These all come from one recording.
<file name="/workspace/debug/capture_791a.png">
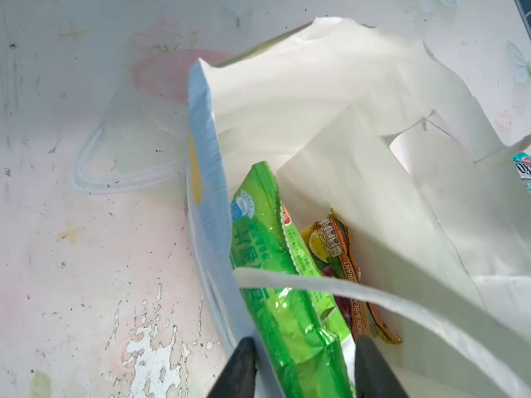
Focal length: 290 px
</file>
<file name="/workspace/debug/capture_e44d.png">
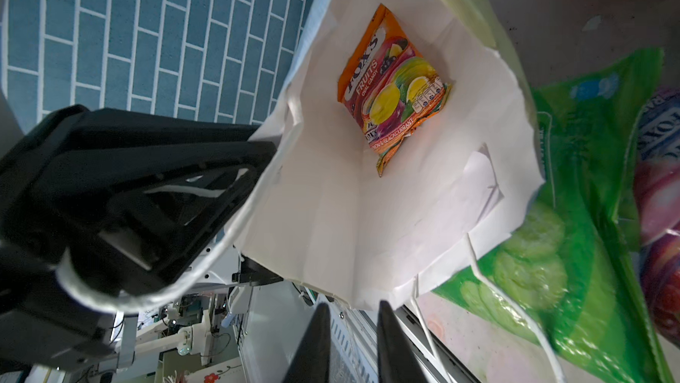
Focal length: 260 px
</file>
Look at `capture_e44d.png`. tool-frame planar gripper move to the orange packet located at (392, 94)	Right by 4.4 cm, then up by 3.2 cm
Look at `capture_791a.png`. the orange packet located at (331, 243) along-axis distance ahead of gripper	19.3 cm
